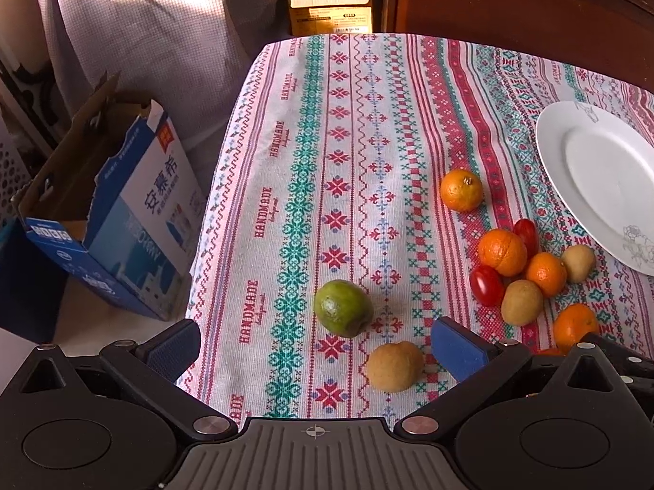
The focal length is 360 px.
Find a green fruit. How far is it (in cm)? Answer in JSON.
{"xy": [341, 303], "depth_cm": 18.0}
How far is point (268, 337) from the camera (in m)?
0.197
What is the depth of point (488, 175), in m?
0.255
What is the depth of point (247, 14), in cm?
43.6
